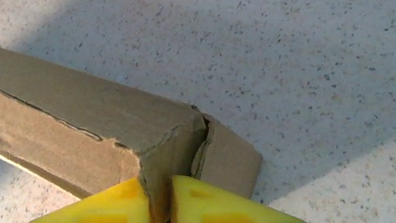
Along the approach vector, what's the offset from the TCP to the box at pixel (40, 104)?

25 millimetres.

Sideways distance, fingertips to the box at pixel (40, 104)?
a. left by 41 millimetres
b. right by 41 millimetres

a. left by 41 millimetres

